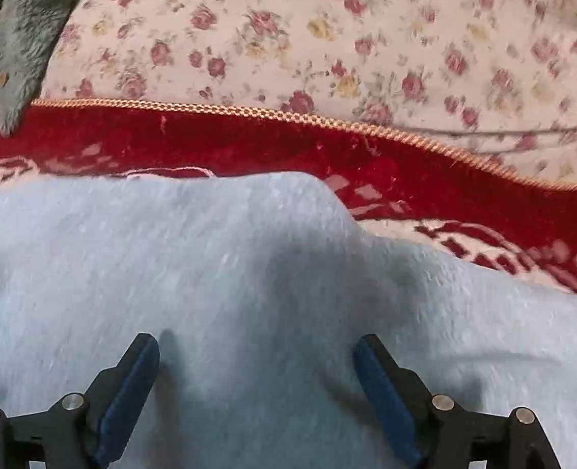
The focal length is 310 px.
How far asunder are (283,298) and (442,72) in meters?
0.277

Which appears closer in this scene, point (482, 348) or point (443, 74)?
point (482, 348)

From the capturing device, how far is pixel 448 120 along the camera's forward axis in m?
0.271

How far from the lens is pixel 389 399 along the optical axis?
79 millimetres

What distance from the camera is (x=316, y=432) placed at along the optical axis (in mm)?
98

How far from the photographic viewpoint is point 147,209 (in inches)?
5.98

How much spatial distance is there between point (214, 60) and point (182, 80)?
0.040 m

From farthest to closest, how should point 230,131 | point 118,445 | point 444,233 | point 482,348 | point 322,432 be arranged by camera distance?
point 230,131 > point 444,233 > point 482,348 > point 322,432 > point 118,445

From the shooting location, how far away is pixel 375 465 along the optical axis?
3.51 inches

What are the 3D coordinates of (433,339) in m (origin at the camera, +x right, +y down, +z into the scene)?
(0.067, 0.046, 0.126)

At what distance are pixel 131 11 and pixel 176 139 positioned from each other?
0.176 m

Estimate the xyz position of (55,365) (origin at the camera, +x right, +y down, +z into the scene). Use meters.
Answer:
(-0.107, 0.060, 0.106)

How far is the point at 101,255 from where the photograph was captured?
13.9 cm

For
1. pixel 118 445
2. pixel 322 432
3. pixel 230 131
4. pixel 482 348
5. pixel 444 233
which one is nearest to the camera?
pixel 118 445

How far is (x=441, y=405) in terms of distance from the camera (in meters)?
0.069

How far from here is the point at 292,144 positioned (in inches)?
11.42

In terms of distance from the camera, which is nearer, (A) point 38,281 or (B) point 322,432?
(B) point 322,432

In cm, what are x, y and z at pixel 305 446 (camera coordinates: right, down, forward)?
(0.8, 7.6, 9.4)

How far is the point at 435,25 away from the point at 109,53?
355mm

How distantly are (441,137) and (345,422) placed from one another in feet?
0.918

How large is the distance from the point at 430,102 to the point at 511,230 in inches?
5.86

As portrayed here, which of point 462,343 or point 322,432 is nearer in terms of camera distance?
point 322,432

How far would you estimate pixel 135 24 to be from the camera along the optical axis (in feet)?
0.858
